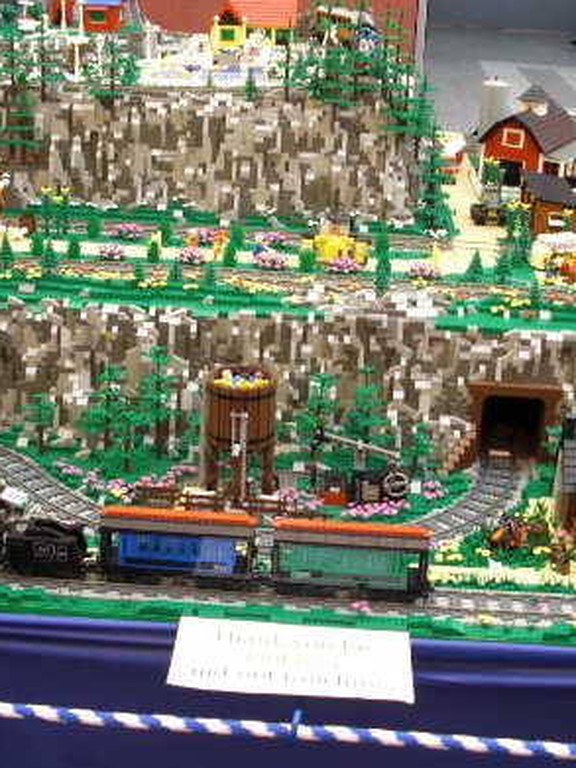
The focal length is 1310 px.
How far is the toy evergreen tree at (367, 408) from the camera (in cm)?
205.0
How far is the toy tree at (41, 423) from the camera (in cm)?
207.0
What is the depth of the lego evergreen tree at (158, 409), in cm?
201.2
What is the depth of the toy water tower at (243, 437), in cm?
197.2
